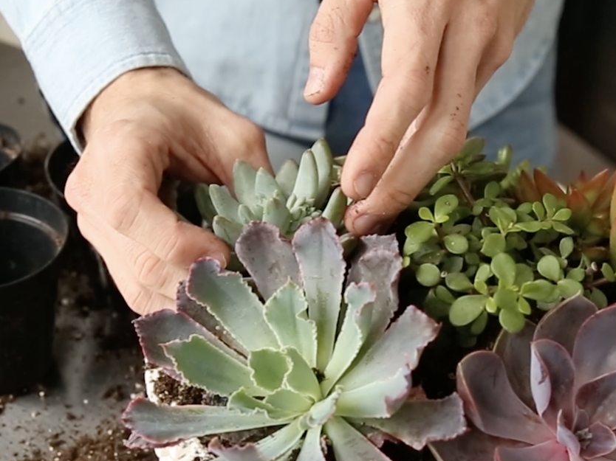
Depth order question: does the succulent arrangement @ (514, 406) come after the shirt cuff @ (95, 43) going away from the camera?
no
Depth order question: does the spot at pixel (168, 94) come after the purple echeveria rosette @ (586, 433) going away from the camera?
yes
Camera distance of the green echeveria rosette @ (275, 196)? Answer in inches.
about 25 in
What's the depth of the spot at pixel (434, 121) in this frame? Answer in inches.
about 24 in
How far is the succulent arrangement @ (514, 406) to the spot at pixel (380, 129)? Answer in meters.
about 0.14 m
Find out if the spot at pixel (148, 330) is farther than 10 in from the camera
yes
